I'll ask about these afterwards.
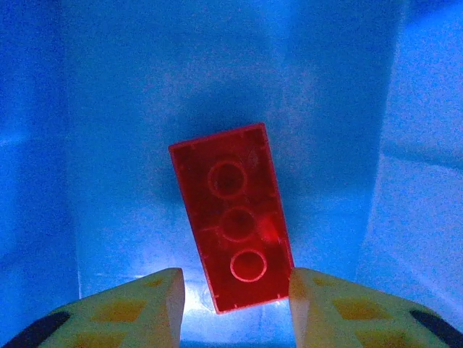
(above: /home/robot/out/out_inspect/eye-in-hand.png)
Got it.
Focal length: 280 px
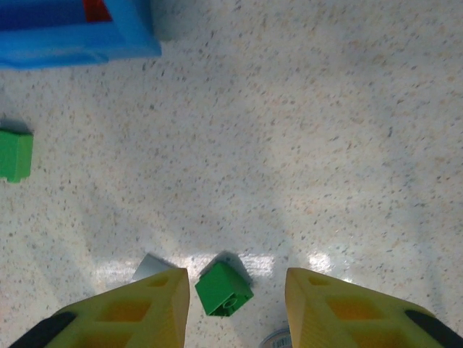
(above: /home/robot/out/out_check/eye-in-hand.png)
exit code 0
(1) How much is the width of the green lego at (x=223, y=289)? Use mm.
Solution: Width-wise, the green lego at (x=223, y=289) comes in at 41 millimetres.
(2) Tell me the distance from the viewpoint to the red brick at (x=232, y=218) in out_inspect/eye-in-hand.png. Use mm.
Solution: The depth of the red brick at (x=232, y=218) in out_inspect/eye-in-hand.png is 99 millimetres.
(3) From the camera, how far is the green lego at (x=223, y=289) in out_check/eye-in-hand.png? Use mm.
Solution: The estimated depth of the green lego at (x=223, y=289) in out_check/eye-in-hand.png from the camera is 227 millimetres.
